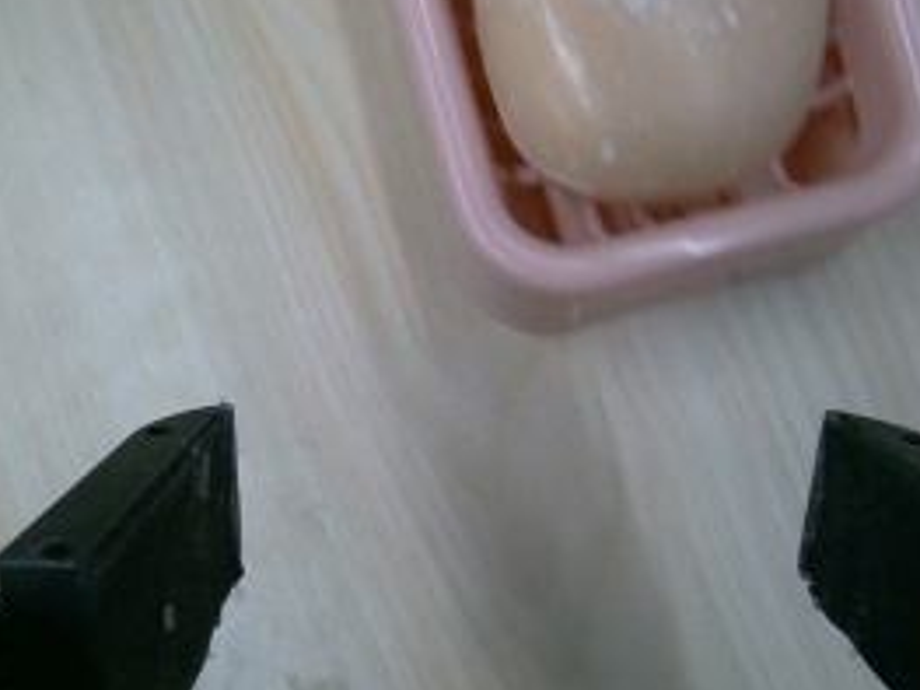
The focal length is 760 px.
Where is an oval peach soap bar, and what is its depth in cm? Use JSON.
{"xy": [652, 68], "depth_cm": 11.3}
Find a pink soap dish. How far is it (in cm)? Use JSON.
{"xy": [575, 260], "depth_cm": 12.1}
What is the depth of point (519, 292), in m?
0.124
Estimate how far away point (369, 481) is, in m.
0.155
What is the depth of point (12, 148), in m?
0.162
